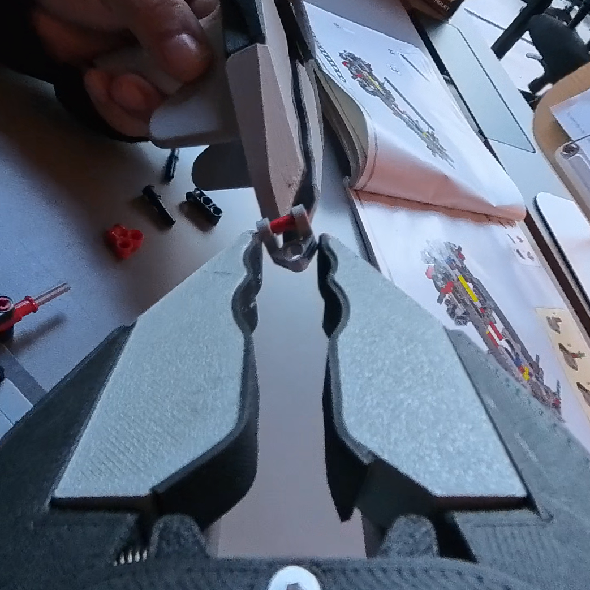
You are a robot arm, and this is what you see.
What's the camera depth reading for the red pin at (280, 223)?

Along the camera's viewing axis, the red pin at (280, 223) is 0.147 m out.

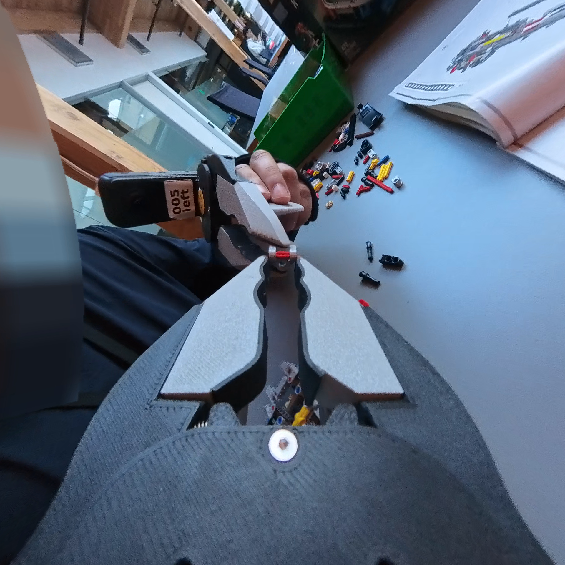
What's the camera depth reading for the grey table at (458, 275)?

Along the camera's viewing axis, the grey table at (458, 275) is 0.178 m out.

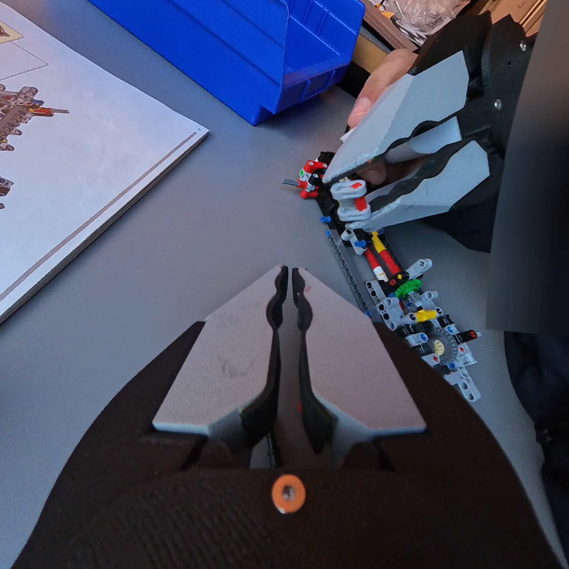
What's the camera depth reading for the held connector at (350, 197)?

Along the camera's viewing axis, the held connector at (350, 197) is 0.125 m out.

